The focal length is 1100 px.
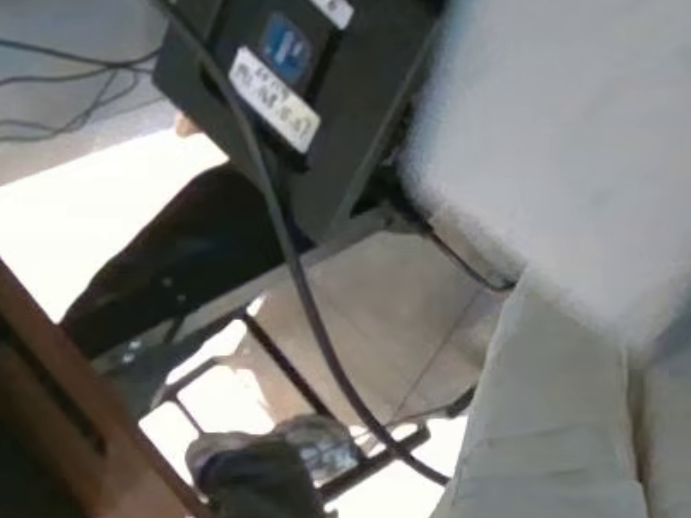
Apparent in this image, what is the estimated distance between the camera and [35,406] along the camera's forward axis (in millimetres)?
953

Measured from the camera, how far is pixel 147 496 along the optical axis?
0.902 m

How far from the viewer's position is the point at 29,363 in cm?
93.6

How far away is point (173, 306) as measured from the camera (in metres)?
1.204

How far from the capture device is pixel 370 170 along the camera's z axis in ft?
1.550

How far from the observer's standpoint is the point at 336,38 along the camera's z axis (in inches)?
17.73

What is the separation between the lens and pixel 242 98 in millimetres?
499

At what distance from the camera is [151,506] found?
0.903m

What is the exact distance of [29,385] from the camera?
0.947 metres

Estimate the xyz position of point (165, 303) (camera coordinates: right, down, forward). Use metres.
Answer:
(-0.186, 0.049, 1.206)

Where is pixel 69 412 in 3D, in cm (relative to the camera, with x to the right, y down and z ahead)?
(-22.0, 12.6, 92.6)
